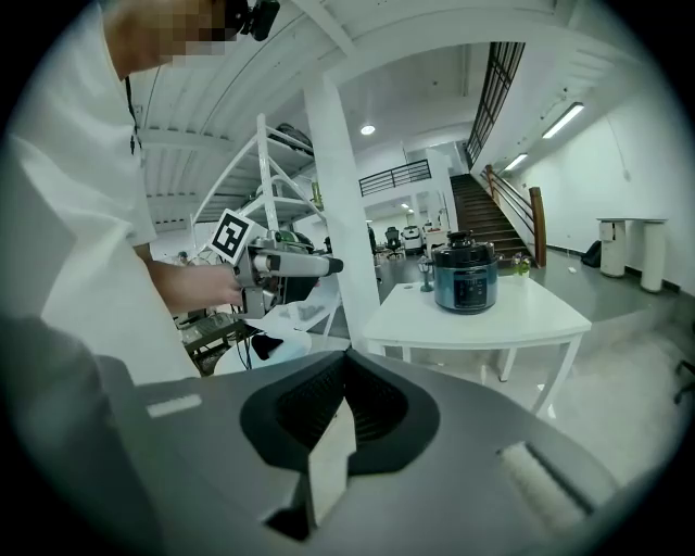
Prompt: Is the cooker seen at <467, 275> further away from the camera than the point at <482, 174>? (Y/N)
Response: N

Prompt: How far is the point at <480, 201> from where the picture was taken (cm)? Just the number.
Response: 350.2

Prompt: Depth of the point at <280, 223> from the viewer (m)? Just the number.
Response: 1.623

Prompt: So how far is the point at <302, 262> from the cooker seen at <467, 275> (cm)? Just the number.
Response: 51.8

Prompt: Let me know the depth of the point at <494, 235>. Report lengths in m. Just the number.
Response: 2.600

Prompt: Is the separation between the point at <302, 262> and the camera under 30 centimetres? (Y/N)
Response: Y

